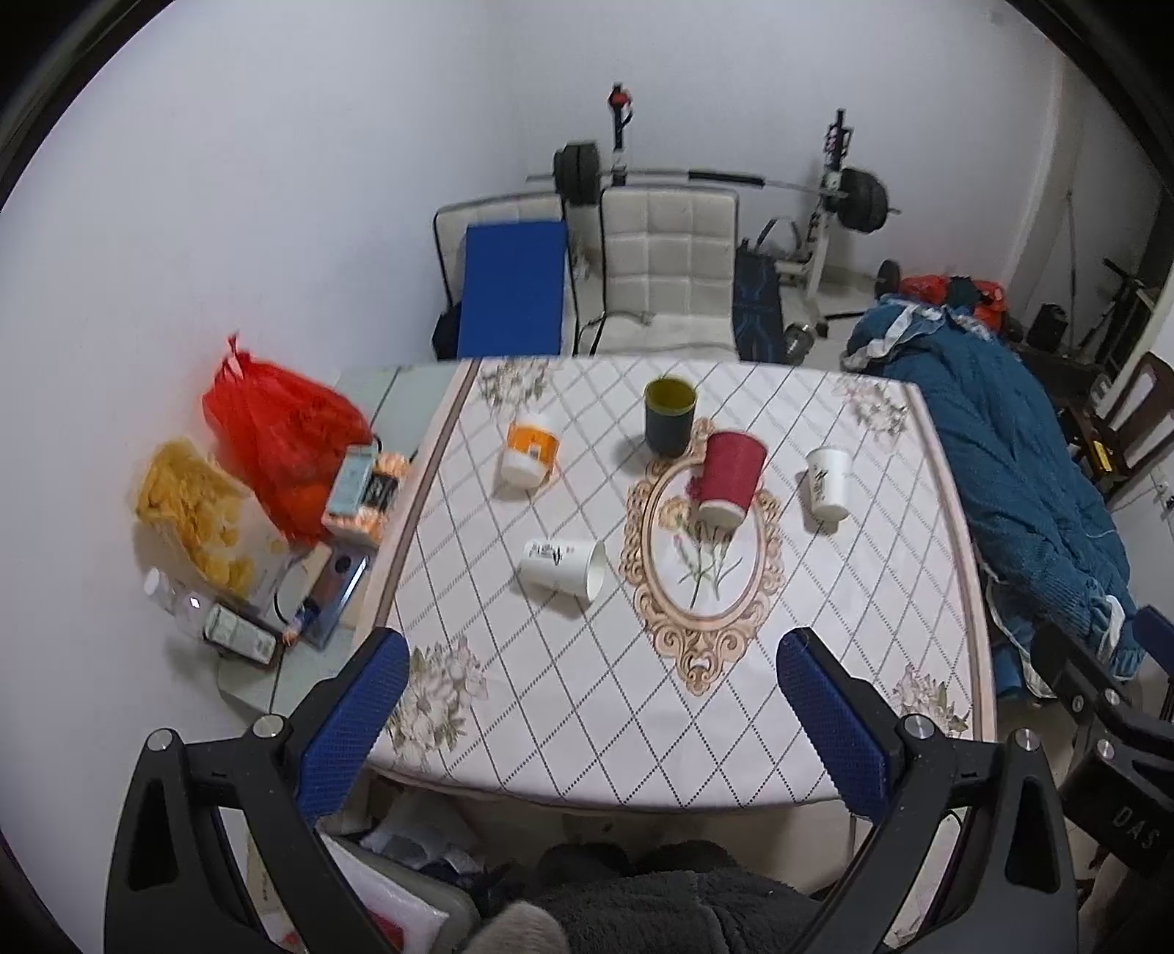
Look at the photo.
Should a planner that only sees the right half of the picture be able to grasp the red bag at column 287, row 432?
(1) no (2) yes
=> (1)
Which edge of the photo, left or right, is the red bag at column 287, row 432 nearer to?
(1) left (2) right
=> (1)
